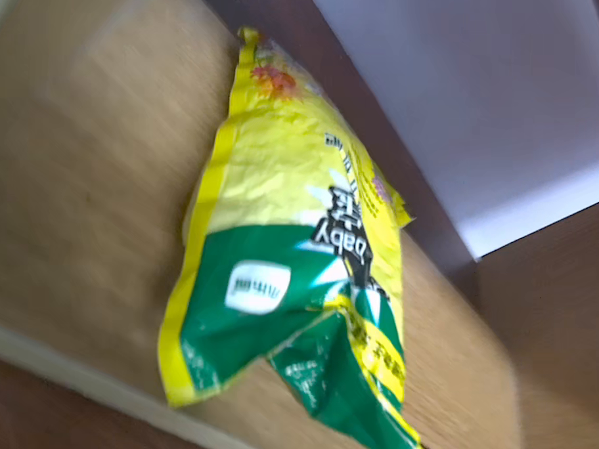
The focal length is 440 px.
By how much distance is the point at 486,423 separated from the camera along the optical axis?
0.25m

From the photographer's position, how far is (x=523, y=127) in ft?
1.21

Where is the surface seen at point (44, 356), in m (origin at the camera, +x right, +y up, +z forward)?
(-0.062, -0.032, 0.128)

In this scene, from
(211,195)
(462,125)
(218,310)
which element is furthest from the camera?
(462,125)

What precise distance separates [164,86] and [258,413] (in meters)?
0.12

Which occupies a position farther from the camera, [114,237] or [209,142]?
[209,142]

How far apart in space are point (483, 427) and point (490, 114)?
252 millimetres

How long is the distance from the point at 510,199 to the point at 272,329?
36.9cm

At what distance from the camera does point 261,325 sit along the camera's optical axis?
0.391ft

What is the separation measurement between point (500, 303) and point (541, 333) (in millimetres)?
48

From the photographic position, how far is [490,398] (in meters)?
0.27

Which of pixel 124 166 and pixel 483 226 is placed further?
pixel 483 226

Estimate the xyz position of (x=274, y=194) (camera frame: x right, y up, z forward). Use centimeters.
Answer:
(-0.6, 0.8, 14.1)

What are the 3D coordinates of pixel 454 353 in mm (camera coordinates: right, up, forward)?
(96, -76, 256)

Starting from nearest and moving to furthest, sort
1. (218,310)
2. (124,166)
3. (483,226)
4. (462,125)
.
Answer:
1. (218,310)
2. (124,166)
3. (462,125)
4. (483,226)

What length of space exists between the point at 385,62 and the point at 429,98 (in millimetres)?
48

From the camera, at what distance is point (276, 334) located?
0.397 ft

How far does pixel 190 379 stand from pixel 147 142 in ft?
0.30

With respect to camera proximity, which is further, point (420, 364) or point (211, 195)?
point (420, 364)

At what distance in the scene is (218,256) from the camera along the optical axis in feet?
0.42

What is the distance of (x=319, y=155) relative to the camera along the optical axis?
6.14 inches

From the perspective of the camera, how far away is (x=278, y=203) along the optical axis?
139 millimetres

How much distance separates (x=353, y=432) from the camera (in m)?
0.13
